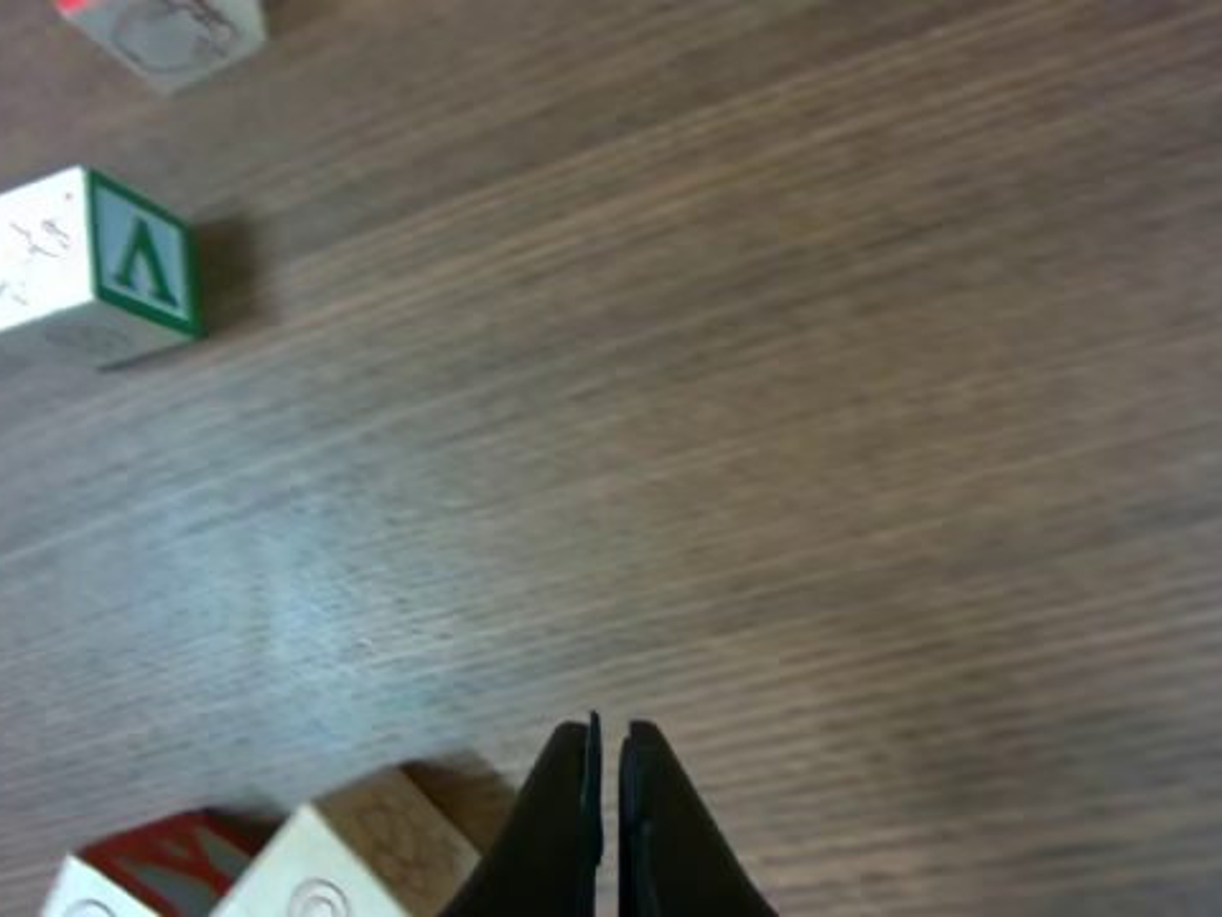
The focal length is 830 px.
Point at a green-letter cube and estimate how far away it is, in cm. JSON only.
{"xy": [82, 255], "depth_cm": 16.1}
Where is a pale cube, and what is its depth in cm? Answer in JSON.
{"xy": [352, 854], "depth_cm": 13.1}
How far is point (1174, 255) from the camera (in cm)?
14.1
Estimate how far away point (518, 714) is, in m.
0.157
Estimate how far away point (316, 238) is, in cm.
18.4
